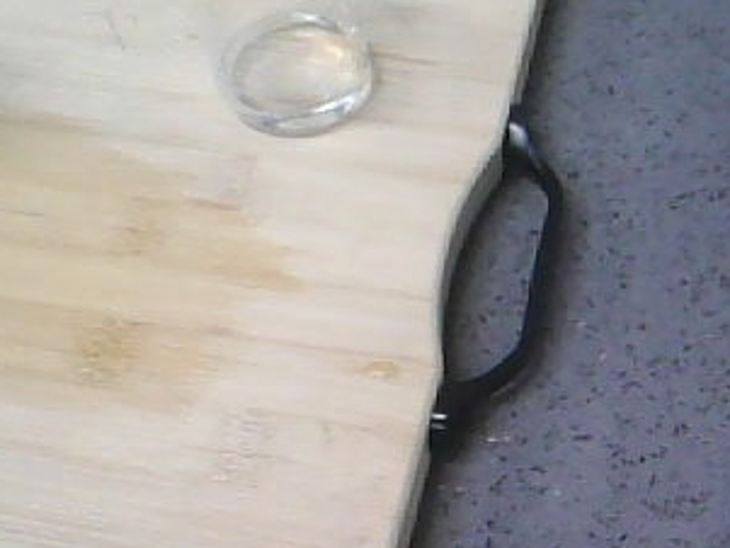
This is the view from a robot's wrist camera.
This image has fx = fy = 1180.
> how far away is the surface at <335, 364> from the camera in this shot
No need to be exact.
The surface at <335, 364> sits about 29 centimetres away.
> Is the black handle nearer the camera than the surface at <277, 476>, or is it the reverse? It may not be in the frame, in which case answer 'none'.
It's the surface at <277, 476>.
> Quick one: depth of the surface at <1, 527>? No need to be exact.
Roughly 28 centimetres from the viewpoint.
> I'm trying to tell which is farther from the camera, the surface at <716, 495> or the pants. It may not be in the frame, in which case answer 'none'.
none
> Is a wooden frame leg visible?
no
